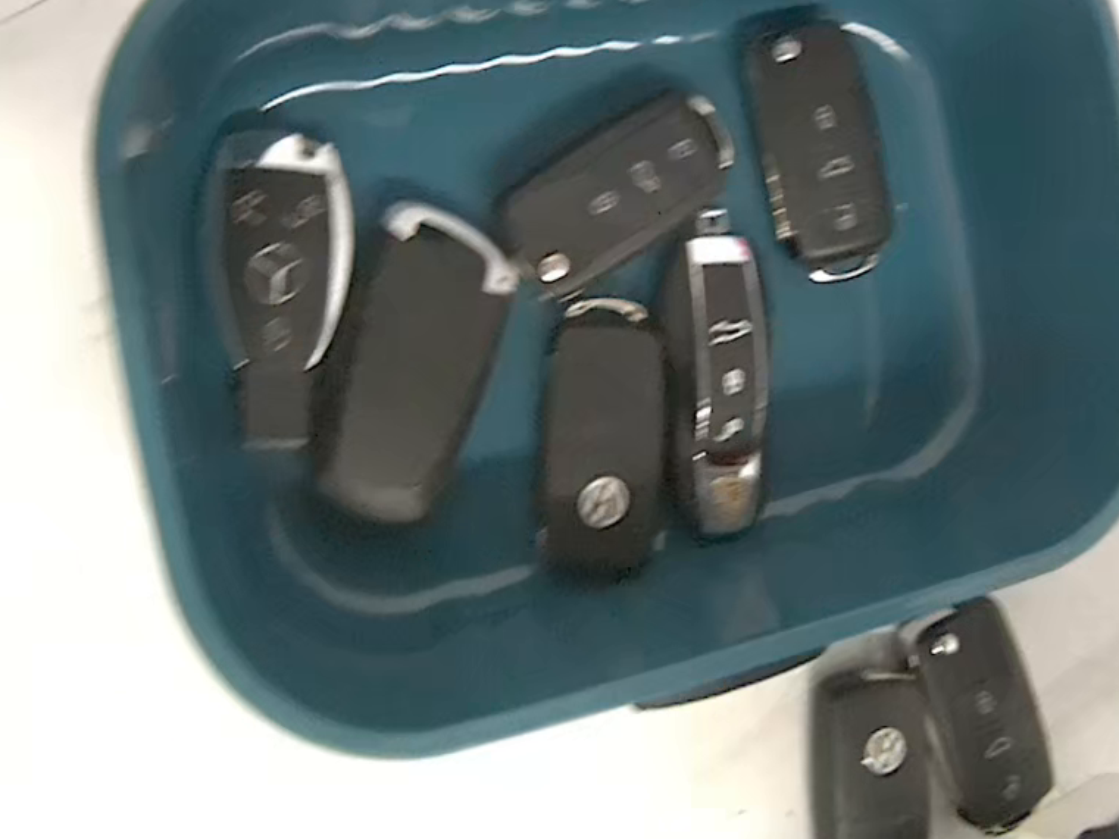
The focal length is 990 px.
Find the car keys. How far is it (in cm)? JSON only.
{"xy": [596, 447], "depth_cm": 26.1}
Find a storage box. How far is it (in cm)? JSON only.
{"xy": [1063, 234], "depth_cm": 26.6}
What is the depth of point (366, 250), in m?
0.251
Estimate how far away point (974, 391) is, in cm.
29.4
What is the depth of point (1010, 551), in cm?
24.0
